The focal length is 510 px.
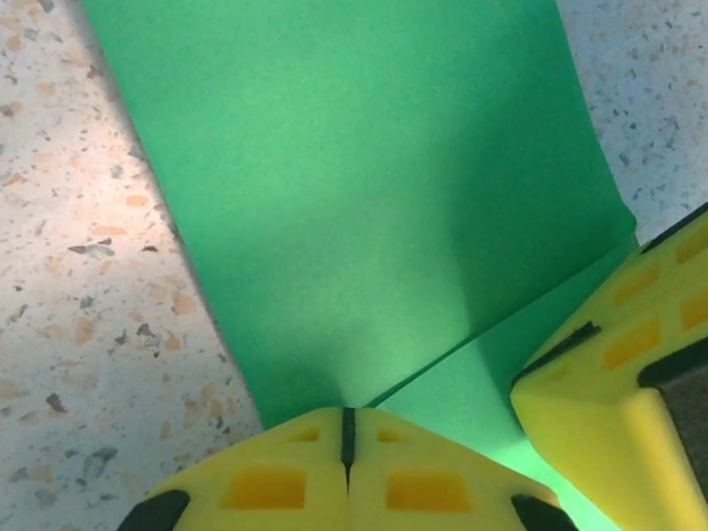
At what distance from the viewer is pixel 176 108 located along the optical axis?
0.091 m

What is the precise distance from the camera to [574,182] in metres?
0.116

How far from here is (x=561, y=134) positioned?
116 mm

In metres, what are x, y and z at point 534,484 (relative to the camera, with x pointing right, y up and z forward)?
(0.023, -0.028, 0.065)

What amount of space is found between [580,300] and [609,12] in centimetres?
7.1

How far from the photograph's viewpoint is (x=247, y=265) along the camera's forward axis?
0.093 metres

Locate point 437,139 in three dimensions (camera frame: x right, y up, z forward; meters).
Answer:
(0.017, 0.026, 0.106)

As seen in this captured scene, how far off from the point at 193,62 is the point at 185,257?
0.118 ft

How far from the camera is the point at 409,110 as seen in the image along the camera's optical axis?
0.342 ft

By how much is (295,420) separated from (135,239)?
0.136ft

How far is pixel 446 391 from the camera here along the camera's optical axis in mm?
102

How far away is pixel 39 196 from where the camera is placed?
0.083 meters

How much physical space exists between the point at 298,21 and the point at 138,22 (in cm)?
3.0

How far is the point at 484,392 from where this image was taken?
105 millimetres

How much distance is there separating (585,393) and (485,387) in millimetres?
32

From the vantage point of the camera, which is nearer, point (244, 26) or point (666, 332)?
point (666, 332)

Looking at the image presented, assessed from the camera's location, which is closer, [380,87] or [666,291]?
[666,291]

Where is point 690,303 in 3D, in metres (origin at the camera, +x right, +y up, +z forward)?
(0.047, -0.005, 0.072)

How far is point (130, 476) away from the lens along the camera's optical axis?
86 mm

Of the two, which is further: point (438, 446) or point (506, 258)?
point (506, 258)

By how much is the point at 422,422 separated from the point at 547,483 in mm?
32
